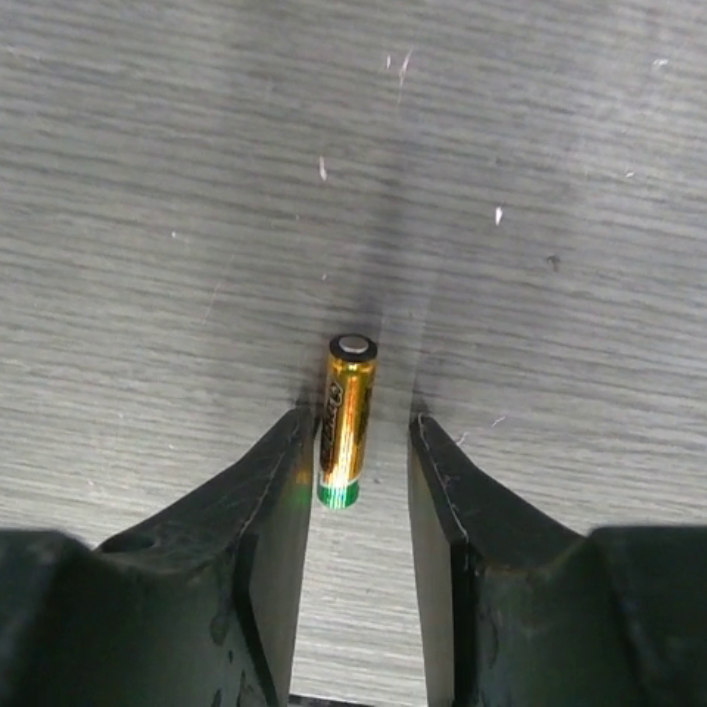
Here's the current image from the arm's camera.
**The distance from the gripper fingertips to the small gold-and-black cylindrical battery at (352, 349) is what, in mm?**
24

